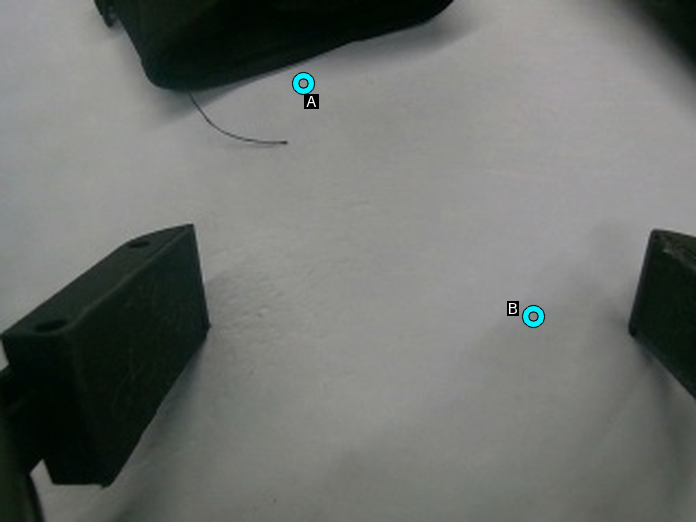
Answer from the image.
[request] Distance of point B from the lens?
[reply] 9.7 centimetres
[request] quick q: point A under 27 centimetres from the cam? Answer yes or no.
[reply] yes
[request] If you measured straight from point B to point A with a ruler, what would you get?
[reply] 8.3 centimetres
